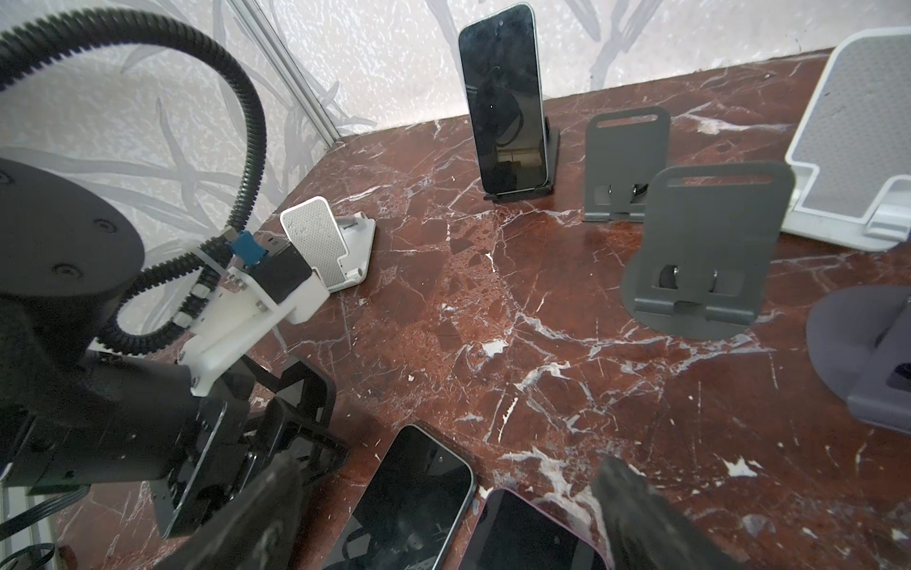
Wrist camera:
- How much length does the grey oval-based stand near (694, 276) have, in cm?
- I'd put the grey oval-based stand near (694, 276) at 10.9 cm.
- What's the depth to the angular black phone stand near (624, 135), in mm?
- The camera is 252 mm from the angular black phone stand near (624, 135).
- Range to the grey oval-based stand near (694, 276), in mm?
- Maybe 188 mm.
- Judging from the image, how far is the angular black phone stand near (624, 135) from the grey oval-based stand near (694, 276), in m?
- 0.123 m
